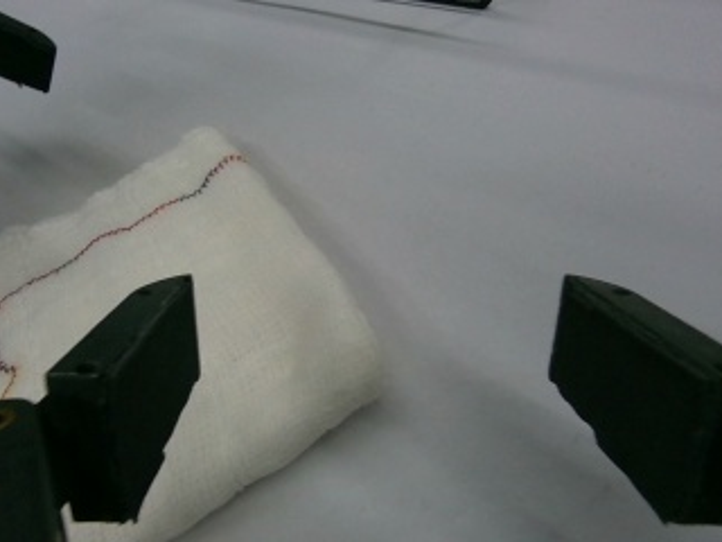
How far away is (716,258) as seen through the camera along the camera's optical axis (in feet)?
0.476

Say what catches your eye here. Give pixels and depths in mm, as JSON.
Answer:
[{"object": "towel", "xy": [159, 260], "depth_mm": 162}]

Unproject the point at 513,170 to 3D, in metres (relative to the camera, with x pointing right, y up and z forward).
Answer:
(0.054, 0.036, 0.178)

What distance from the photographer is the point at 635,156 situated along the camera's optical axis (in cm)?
17.2

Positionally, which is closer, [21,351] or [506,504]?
[506,504]

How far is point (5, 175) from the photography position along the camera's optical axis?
0.242 m

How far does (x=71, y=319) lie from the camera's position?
0.154 meters

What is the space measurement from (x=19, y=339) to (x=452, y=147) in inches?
6.59

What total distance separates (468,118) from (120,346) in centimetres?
16.7

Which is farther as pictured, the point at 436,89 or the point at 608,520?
the point at 436,89

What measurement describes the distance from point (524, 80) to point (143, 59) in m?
0.216

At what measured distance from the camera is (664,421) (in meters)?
0.071

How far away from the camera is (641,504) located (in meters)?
0.114

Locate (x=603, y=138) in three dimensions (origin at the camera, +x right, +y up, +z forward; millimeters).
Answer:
(86, 47, 179)

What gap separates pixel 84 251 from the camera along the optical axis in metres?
0.173

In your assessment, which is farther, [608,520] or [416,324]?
[416,324]

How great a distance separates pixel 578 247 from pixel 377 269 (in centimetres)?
6.3

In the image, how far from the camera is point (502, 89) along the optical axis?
0.673ft
